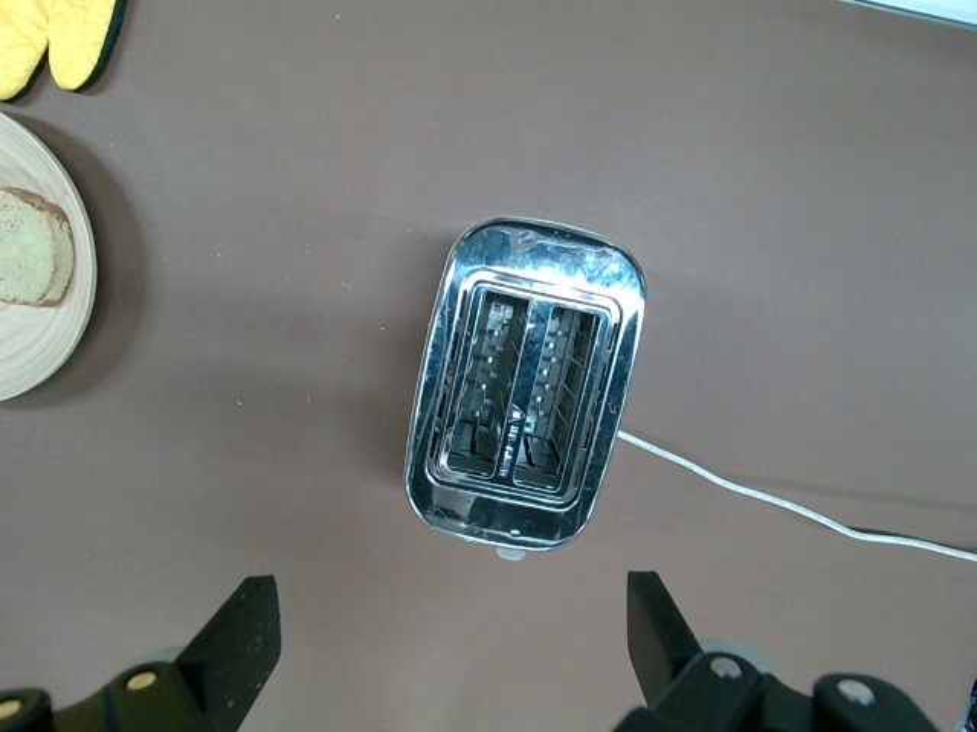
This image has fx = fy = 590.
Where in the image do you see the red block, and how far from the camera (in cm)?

I'd need a view that shows the red block, and this one doesn't.

